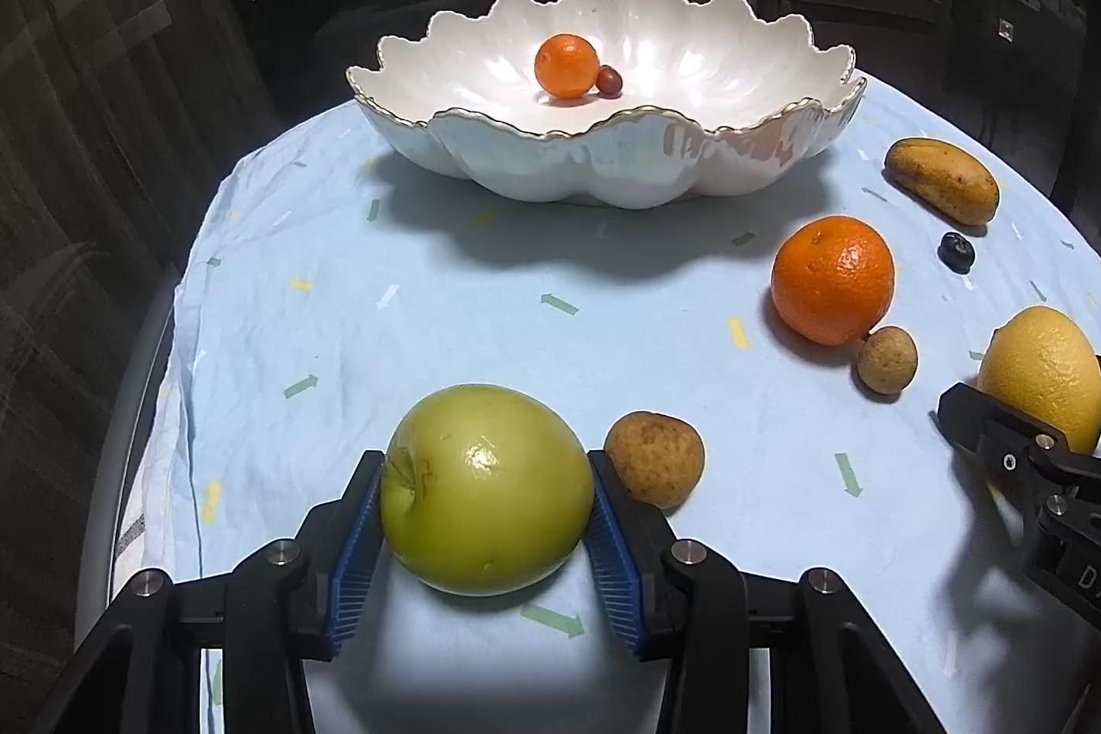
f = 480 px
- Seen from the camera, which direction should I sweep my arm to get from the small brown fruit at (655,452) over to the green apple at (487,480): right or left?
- Left
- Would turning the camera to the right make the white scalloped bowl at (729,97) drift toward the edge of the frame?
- No
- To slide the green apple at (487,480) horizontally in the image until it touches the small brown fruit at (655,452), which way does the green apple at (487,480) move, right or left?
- Right
